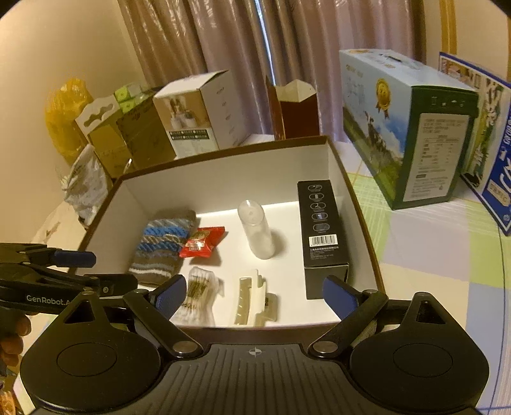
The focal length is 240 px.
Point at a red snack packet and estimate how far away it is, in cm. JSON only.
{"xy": [201, 244], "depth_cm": 33.2}
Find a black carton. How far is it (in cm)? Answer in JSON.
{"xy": [323, 229], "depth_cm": 24.2}
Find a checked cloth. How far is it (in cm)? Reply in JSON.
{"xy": [431, 242], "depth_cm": 27.8}
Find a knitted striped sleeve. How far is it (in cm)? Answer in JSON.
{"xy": [163, 246], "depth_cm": 34.8}
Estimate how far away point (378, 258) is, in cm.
28.8
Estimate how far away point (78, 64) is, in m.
1.012
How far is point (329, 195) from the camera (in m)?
0.271
